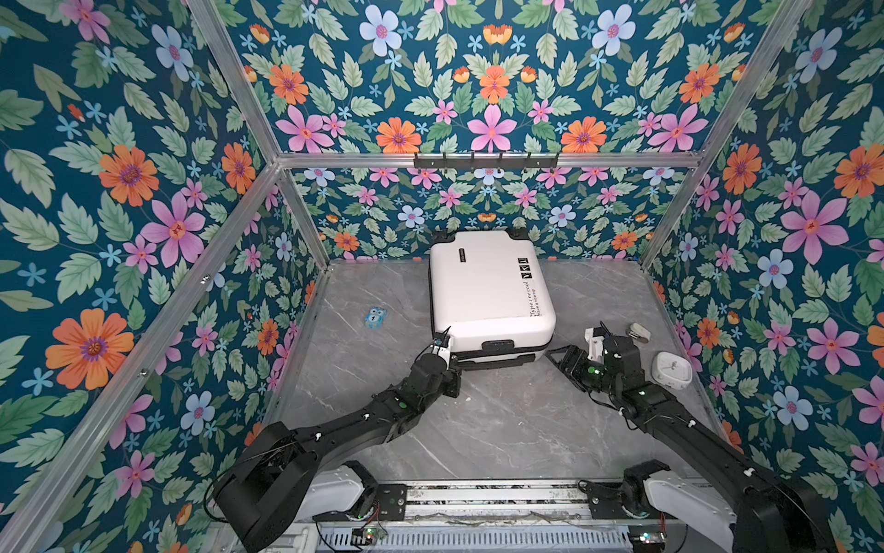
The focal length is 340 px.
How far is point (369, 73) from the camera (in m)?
0.786
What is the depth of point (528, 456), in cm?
81.8
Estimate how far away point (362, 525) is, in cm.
72.2
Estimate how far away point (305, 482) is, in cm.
42.4
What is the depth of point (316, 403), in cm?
90.0
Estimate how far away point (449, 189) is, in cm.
104.2
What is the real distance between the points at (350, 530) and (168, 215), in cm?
73.0
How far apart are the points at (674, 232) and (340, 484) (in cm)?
116.8
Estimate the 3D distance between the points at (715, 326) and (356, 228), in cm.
113.3
